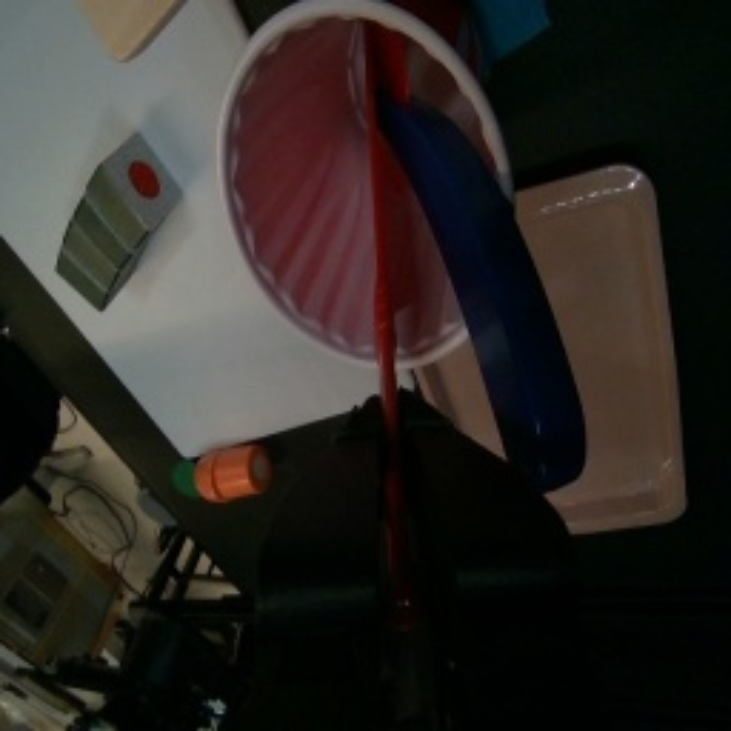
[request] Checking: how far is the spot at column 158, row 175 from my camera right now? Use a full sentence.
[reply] The picture puts the spot at column 158, row 175 at a depth of 29 centimetres.
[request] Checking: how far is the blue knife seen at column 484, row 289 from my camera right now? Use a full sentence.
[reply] The picture puts the blue knife seen at column 484, row 289 at a depth of 12 centimetres.
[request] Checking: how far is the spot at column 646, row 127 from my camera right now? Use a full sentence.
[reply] The picture puts the spot at column 646, row 127 at a depth of 21 centimetres.
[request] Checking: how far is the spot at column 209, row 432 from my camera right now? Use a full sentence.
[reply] The picture puts the spot at column 209, row 432 at a depth of 43 centimetres.
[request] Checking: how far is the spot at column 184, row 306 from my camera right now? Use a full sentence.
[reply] The picture puts the spot at column 184, row 306 at a depth of 35 centimetres.
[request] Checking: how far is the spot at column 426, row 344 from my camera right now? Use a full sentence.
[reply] The picture puts the spot at column 426, row 344 at a depth of 16 centimetres.
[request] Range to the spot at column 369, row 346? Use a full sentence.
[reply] In camera coordinates, the spot at column 369, row 346 has a depth of 19 centimetres.
